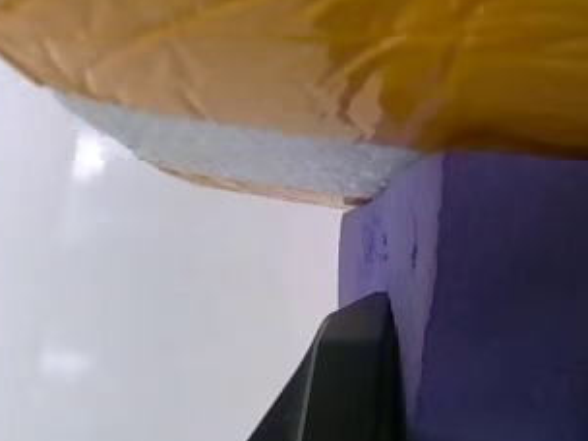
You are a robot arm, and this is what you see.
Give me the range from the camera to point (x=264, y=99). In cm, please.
approx. 6.5 cm
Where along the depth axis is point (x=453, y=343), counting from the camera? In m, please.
approx. 0.067 m
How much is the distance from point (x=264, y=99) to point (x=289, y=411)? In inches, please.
approx. 1.1 in
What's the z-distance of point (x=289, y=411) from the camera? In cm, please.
approx. 7.1 cm
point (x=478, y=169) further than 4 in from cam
no
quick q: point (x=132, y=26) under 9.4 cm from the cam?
yes
